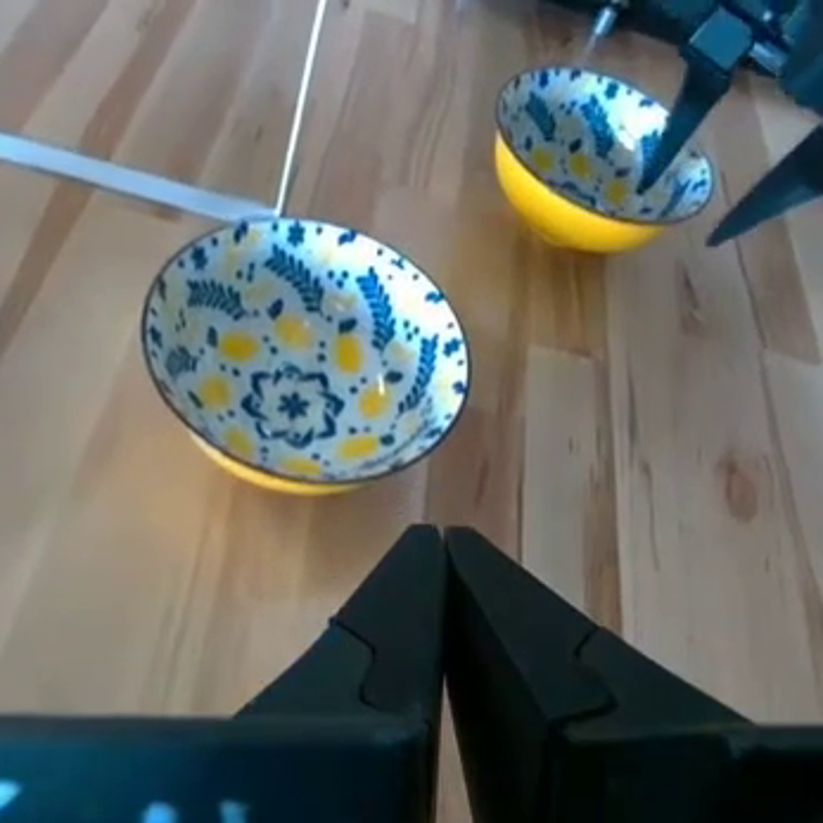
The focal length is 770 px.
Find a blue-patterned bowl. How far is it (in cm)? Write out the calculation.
Pixel: (300, 335)
Edge pixels: (179, 414), (435, 286)
Apparent size = √((435 − 179)² + (414 − 286)²) = 286 px
Physical size ≈ 11.2 cm
Depth = focal length × physical size ÷ apparent size = 770 × 11.2 ÷ 286 = 30.2 cm
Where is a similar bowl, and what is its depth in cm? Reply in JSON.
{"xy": [579, 122], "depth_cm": 44.0}
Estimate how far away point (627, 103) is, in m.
0.433
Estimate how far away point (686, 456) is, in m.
0.369
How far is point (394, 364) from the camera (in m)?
0.323
